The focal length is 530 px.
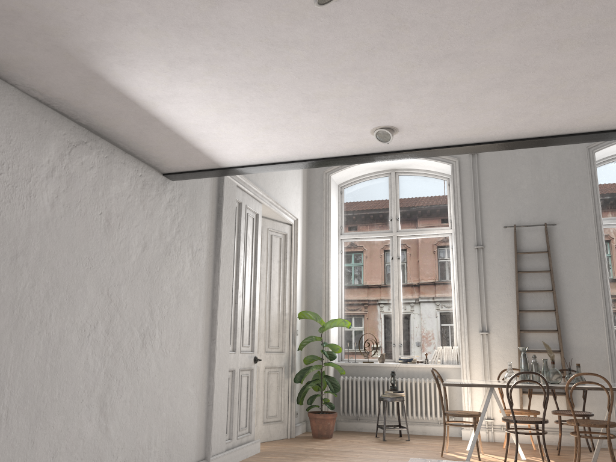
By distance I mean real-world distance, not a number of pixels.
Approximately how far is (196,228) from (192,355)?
3.68 ft

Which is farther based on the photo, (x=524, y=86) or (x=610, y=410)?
(x=610, y=410)

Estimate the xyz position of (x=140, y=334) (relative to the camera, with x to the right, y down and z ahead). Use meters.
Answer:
(-1.23, 0.72, 3.91)

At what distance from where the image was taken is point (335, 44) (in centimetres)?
248

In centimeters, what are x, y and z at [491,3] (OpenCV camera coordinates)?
(75, -95, 218)

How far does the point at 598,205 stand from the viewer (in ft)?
22.9

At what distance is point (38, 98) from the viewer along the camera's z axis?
305 centimetres

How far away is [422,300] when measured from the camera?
311 inches

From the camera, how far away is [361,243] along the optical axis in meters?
8.35

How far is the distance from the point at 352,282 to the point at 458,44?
6011mm

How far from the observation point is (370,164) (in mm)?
8153

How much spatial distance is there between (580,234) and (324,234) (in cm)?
347

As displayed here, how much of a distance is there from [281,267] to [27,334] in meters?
4.41

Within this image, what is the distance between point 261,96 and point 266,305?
166 inches

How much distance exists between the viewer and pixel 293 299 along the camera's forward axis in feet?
23.8

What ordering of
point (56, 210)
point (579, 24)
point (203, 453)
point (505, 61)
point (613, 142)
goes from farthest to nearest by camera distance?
point (613, 142) → point (203, 453) → point (56, 210) → point (505, 61) → point (579, 24)

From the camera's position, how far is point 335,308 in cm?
806

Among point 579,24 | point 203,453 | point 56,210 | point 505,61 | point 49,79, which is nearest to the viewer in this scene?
point 579,24

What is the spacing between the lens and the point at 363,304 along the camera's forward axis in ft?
26.7

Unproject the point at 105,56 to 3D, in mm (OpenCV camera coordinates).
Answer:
(-989, -873, 2605)

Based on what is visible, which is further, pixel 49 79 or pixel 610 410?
pixel 610 410

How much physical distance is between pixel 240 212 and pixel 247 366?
1663 mm
